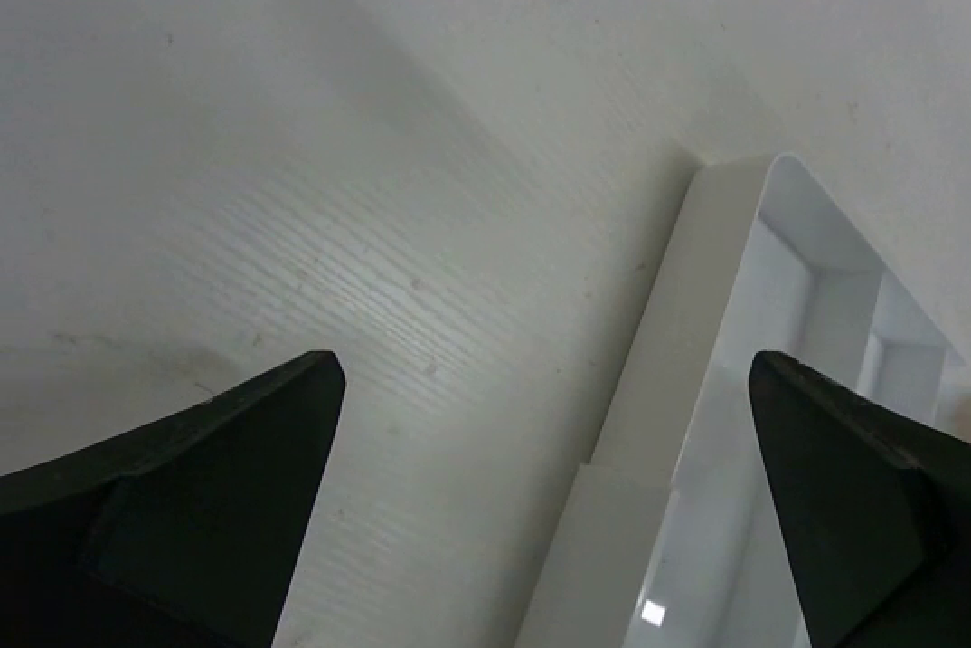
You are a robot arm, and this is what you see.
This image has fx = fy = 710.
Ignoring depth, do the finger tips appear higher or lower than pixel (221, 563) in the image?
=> higher
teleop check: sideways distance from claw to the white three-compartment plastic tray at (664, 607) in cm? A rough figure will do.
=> right: 4
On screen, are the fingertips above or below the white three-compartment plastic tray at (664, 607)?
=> above
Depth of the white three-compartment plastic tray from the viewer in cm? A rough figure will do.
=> 27
